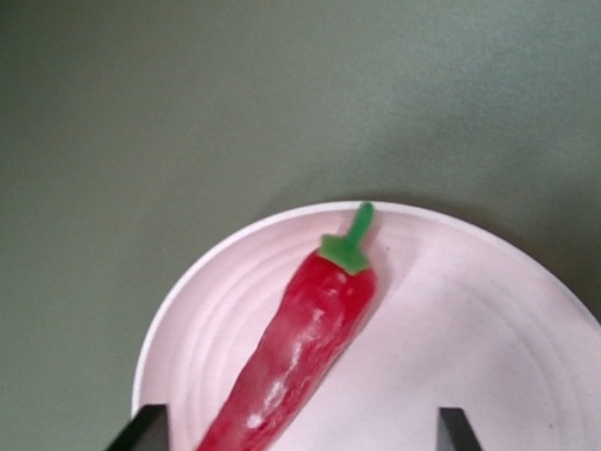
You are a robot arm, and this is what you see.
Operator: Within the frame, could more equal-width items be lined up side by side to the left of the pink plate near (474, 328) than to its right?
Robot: yes
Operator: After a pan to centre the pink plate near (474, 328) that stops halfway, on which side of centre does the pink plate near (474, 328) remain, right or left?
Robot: right
